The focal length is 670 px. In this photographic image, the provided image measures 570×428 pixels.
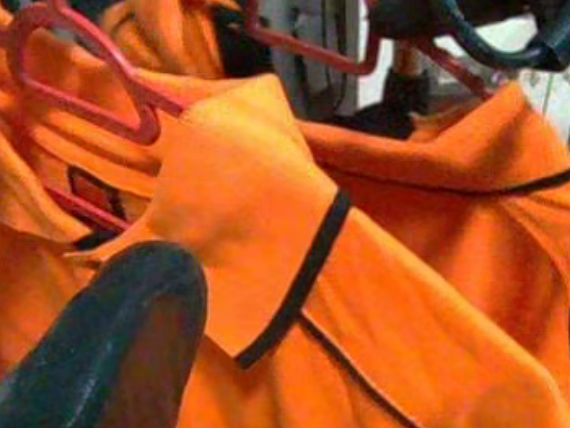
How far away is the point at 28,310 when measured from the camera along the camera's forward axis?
0.32 m

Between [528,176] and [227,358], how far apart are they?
0.14 metres

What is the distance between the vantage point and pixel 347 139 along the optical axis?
0.849 feet

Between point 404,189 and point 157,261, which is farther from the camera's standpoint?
point 404,189

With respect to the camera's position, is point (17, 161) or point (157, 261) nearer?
point (157, 261)

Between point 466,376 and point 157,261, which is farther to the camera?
point 466,376

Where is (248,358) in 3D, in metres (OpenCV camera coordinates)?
(-0.013, 0.052, 0.237)

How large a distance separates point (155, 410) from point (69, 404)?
0.065 feet

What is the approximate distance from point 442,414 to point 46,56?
202mm

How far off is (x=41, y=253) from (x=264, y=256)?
4.90 inches

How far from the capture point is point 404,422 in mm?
235

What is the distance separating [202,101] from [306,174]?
0.134ft

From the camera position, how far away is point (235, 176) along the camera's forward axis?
0.21 m

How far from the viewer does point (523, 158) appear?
0.26 m

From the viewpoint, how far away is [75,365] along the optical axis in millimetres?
68

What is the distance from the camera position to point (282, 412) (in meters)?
0.25

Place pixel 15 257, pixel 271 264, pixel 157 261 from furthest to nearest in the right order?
pixel 15 257
pixel 271 264
pixel 157 261

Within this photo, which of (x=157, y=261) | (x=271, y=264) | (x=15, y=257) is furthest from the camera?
(x=15, y=257)

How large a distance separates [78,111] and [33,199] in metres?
0.04

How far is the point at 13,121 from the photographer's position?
0.894ft

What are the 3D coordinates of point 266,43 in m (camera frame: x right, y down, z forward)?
(-0.008, -0.077, 0.299)

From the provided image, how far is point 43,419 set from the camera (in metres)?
0.06

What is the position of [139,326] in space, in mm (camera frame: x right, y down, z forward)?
(-16, 13, 76)
